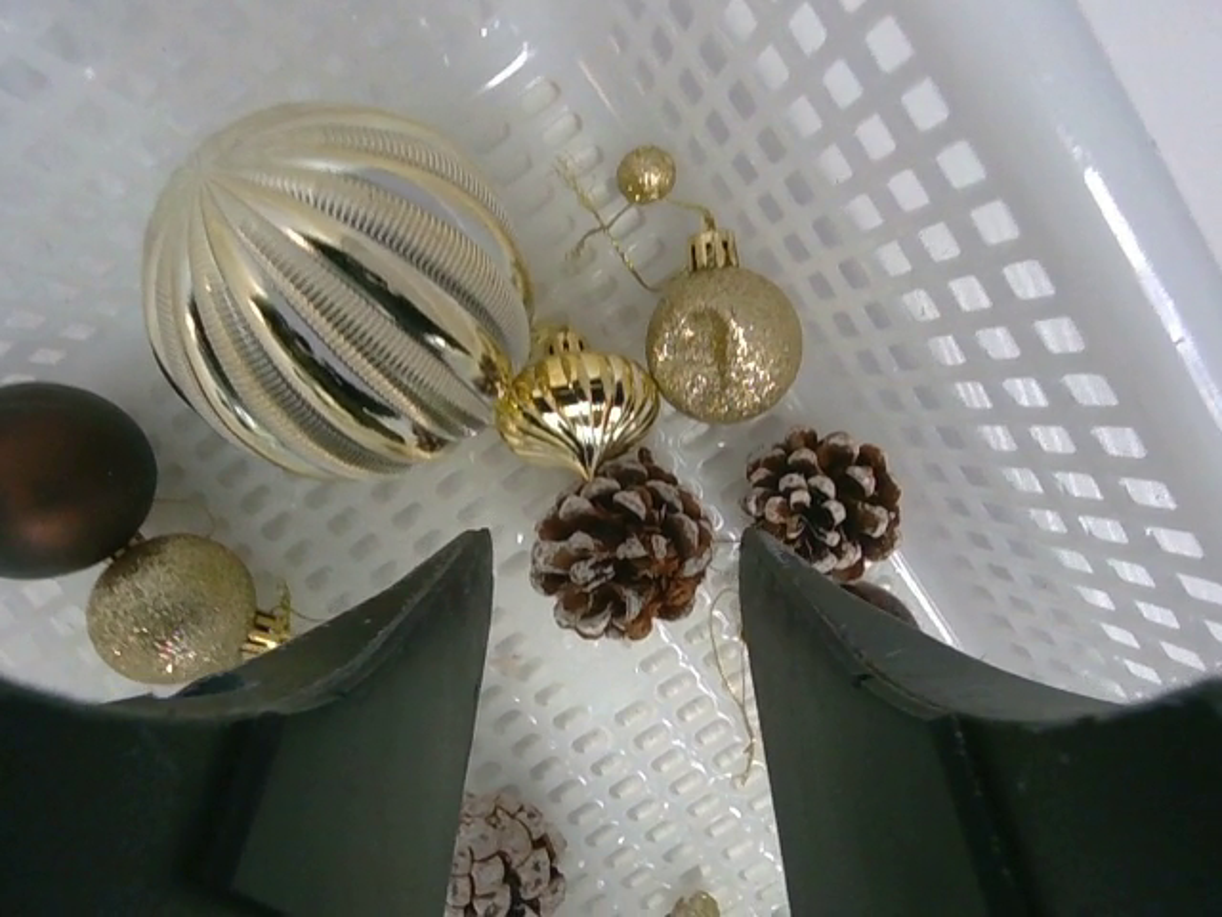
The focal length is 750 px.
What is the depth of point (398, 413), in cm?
14.3
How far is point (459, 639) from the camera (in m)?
0.120
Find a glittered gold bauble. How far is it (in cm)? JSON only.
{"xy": [720, 346], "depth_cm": 17.0}
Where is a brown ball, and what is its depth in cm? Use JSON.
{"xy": [67, 476], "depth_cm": 16.6}
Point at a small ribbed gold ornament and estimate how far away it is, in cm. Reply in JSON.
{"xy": [573, 402], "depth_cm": 17.0}
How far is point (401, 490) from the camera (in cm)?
20.6
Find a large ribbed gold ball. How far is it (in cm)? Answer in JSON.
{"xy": [335, 287], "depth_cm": 13.0}
